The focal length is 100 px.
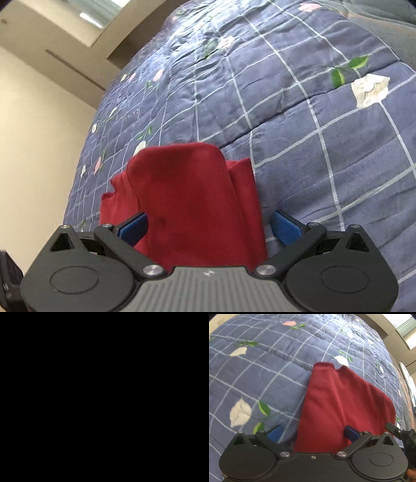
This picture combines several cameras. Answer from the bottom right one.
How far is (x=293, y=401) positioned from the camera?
0.558 ft

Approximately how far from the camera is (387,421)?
0.573 feet

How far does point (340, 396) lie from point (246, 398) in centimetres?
16.5

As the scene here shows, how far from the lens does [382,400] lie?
0.588 ft

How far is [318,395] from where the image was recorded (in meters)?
0.149

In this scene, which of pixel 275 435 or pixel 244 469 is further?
pixel 275 435

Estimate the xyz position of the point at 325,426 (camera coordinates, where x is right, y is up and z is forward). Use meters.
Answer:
(0.015, -0.032, 0.128)

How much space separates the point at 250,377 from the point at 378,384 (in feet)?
1.246

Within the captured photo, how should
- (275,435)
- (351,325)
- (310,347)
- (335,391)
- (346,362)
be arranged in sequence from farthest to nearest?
(351,325), (346,362), (310,347), (335,391), (275,435)

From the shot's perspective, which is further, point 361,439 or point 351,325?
point 351,325

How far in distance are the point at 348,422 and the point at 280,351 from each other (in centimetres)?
20.9

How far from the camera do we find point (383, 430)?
168mm

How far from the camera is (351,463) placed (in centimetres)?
5.1

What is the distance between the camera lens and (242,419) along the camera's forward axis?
0.126 metres

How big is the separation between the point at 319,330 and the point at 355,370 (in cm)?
20.0

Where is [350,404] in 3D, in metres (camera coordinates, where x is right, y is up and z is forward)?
(0.066, -0.001, 0.169)

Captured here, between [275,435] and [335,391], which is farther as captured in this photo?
[335,391]

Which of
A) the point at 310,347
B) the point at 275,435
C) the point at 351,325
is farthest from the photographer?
the point at 351,325

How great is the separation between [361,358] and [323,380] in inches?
9.92

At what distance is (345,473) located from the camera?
0.042 meters

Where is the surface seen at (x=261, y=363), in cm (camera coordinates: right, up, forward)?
(-11.0, 8.3, 16.9)

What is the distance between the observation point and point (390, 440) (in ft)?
0.228
